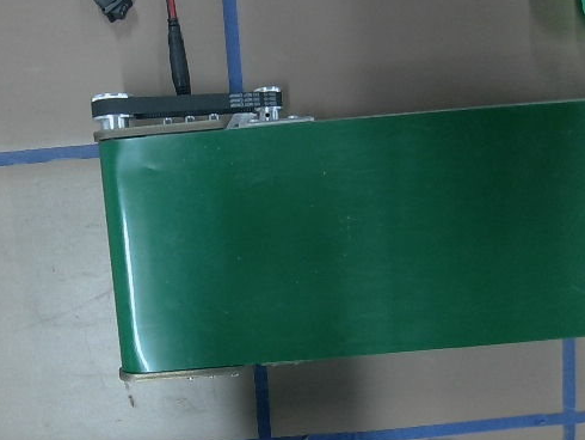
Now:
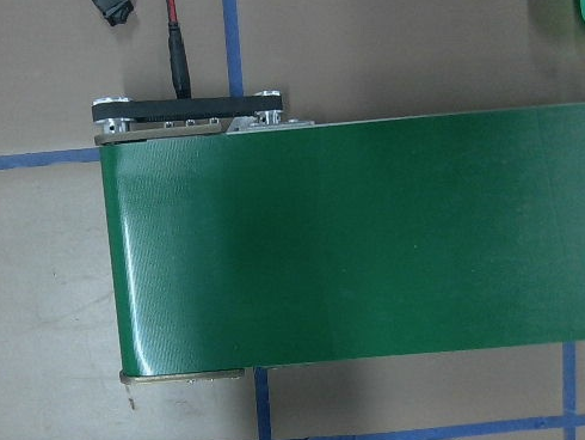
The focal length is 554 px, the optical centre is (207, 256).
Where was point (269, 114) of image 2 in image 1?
[268, 110]
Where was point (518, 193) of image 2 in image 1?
[519, 189]
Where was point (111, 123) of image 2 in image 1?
[110, 119]
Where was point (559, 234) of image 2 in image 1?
[560, 231]
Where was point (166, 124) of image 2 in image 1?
[165, 121]
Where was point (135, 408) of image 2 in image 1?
[135, 405]
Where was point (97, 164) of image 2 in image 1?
[96, 160]
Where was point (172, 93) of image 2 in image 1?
[172, 90]
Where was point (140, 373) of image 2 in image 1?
[139, 370]
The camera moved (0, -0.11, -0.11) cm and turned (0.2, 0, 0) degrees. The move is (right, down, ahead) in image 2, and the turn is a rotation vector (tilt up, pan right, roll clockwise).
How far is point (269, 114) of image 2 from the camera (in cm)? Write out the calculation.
In image 1: (268, 110)
Lens distortion: small
Without the rotation = (268, 110) rotated by (-0.2, 0, 0) degrees = (268, 112)
Disparity in y = 112 - 114 = -2 px, too small to triangulate
Depth: about 36.5 cm
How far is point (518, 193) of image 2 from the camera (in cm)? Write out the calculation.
In image 1: (519, 189)
Lens distortion: small
Without the rotation = (519, 189) rotated by (-0.2, 0, 0) degrees = (519, 191)
Disparity in y = 191 - 193 = -2 px, too small to triangulate
Depth: about 34.6 cm
